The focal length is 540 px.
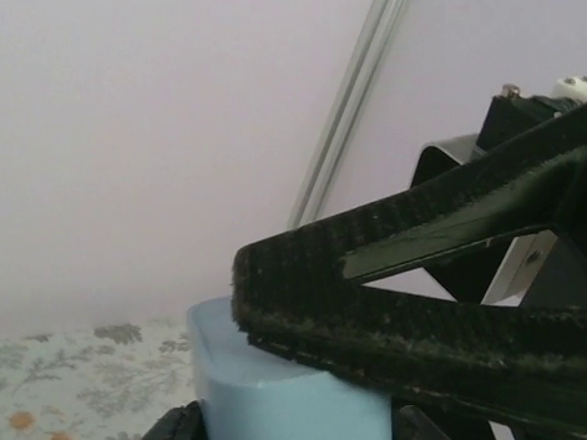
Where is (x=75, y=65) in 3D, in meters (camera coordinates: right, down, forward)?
(-0.186, -0.131, 0.458)

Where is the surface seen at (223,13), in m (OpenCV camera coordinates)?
(-0.069, -0.202, 0.534)

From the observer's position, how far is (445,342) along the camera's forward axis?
0.06 meters

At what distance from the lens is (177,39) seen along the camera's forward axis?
512 mm

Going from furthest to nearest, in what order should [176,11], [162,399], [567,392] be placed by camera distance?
[162,399] > [176,11] > [567,392]

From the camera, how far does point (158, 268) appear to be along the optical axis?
24.98 inches

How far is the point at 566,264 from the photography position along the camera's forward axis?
0.12m

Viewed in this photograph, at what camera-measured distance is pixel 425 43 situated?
65.6 cm

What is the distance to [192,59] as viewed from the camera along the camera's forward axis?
53.2cm

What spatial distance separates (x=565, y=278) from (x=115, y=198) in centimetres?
49.4

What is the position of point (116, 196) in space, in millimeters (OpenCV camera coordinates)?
(-181, -24, 548)

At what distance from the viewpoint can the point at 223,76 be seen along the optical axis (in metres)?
0.57

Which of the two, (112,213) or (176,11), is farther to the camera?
(112,213)

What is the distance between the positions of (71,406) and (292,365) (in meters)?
0.48

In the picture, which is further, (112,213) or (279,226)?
(279,226)

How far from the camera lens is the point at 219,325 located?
8.8 centimetres

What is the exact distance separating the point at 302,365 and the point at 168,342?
599 millimetres

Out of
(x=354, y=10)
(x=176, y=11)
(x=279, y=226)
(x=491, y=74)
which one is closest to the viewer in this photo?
(x=176, y=11)

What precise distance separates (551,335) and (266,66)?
0.57m

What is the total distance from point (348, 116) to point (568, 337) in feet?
2.18

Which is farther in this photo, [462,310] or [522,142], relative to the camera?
[522,142]

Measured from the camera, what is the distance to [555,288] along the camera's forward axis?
121 millimetres

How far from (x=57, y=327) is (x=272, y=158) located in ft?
1.04
